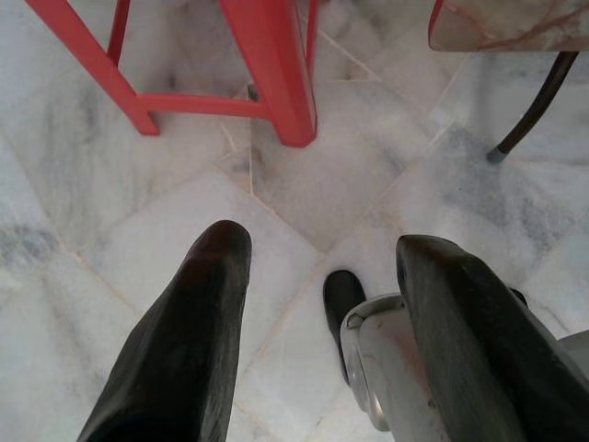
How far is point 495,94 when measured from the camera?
0.666 m

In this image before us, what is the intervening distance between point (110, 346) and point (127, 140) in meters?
0.374

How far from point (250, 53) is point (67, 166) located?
0.483 m

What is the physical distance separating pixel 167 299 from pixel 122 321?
0.677 metres

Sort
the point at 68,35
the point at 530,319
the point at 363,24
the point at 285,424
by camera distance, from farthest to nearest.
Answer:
1. the point at 363,24
2. the point at 285,424
3. the point at 68,35
4. the point at 530,319

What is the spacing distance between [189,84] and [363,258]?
0.456 meters

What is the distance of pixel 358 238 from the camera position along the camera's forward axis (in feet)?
2.135

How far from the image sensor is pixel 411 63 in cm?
68.2

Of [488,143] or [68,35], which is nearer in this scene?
[68,35]

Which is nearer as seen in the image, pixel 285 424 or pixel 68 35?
pixel 68 35

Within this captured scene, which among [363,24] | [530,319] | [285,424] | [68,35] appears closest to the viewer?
[530,319]

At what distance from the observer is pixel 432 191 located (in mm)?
653

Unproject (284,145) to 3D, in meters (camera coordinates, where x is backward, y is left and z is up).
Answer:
(-0.677, 0.022, 0.138)

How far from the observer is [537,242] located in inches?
24.93

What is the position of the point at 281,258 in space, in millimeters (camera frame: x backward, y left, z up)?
(-655, 27, -64)

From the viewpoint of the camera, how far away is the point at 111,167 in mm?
695

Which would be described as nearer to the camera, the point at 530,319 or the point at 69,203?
the point at 530,319

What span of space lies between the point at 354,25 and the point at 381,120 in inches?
7.55

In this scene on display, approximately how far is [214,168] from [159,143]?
0.383 ft

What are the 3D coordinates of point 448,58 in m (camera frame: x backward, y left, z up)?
(-0.680, -0.278, 0.299)

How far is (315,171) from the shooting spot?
669 mm

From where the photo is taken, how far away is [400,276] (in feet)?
0.342

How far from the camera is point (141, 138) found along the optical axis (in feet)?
2.287
